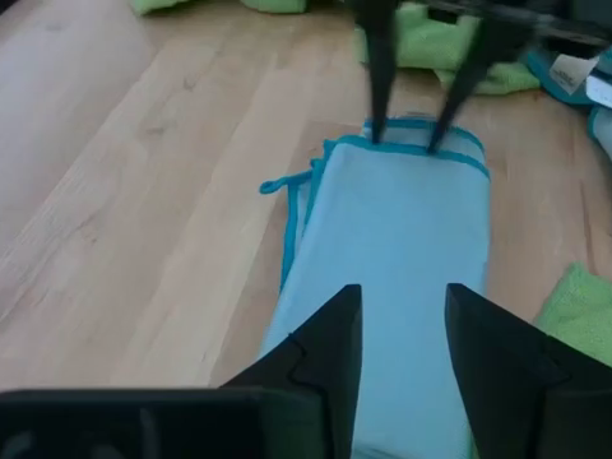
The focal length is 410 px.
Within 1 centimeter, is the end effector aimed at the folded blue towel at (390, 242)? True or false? false
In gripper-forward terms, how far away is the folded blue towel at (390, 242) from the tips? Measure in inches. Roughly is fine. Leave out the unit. 4
